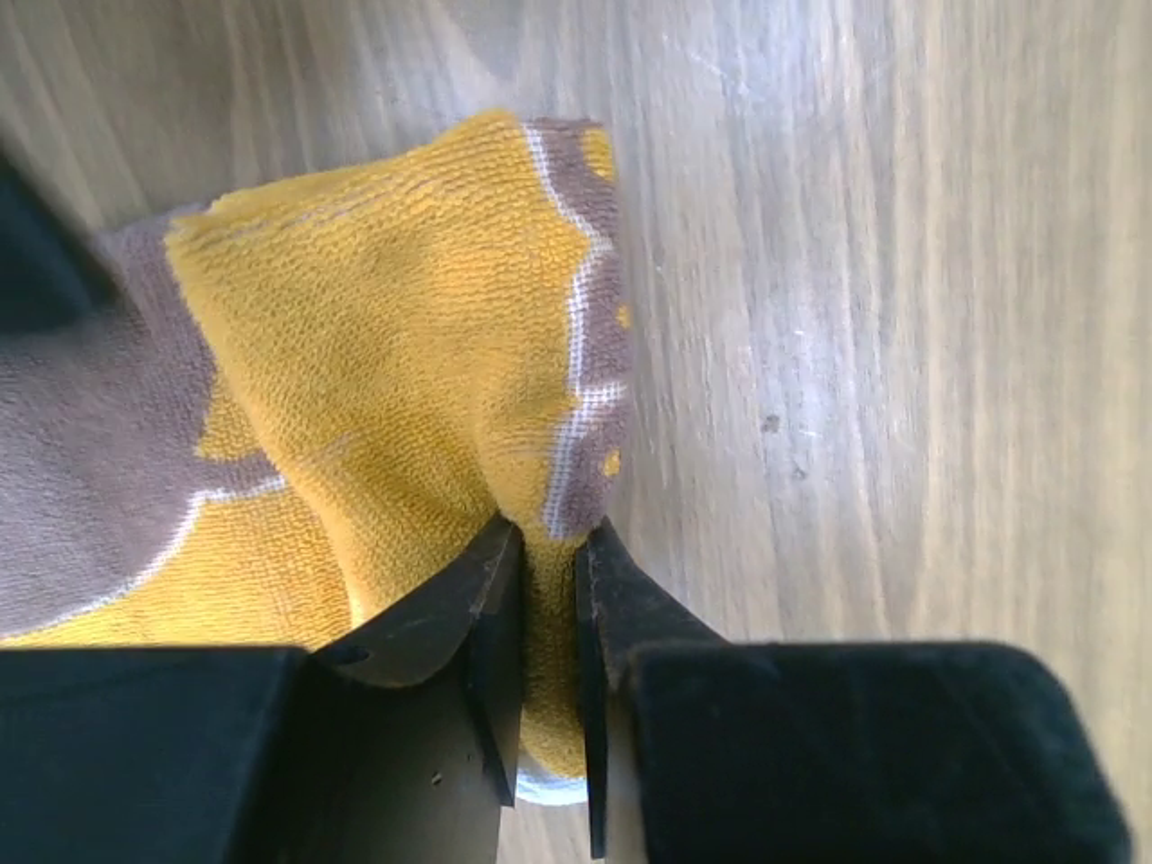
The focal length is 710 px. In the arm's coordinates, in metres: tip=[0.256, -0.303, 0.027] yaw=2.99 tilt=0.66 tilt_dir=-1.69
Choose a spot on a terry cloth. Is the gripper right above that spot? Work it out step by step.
Terry cloth: at (346, 364)
Spot straight below the gripper: (553, 518)
Gap right in the picture ≈ -0.039 m
Gap up in the picture ≈ 0.034 m
Picture right, in the arm's axes = (cos(yaw), sin(yaw)) = (cos(2.99), sin(2.99)) = (-0.989, 0.151)
Picture up, in the arm's axes = (-sin(yaw), cos(yaw)) = (-0.151, -0.989)
Move = gap right × picture right + gap up × picture up = -0.039 × (-0.989, 0.151) + 0.034 × (-0.151, -0.989) = (0.033, -0.040) m
New position = tip + move = (0.256, -0.303) + (0.033, -0.040) = (0.289, -0.343) m
Distance to move = √(0.033² + (-0.040)²) = 0.052 m
Lined up (within 0.02 m)? 0.052 ≥ 0.02, so no
